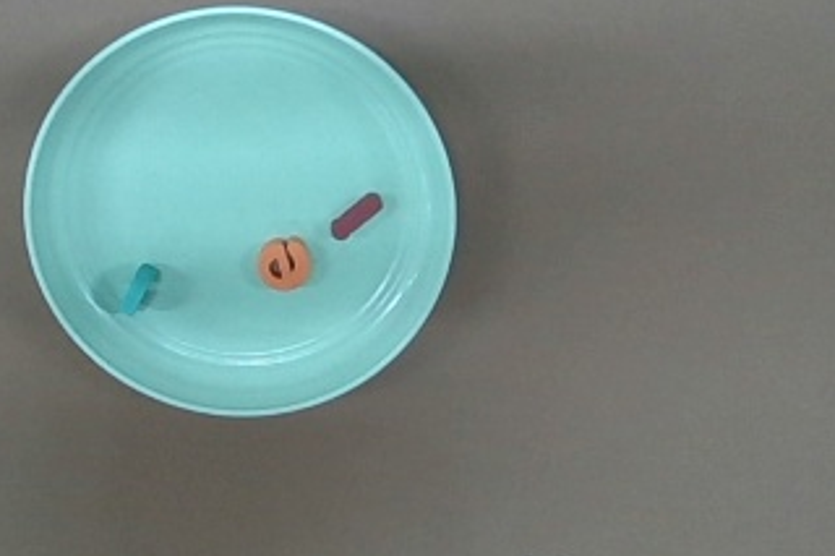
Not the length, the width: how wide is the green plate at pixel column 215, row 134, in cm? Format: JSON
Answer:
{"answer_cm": 19.7}
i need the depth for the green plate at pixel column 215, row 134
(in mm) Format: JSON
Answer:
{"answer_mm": 473}
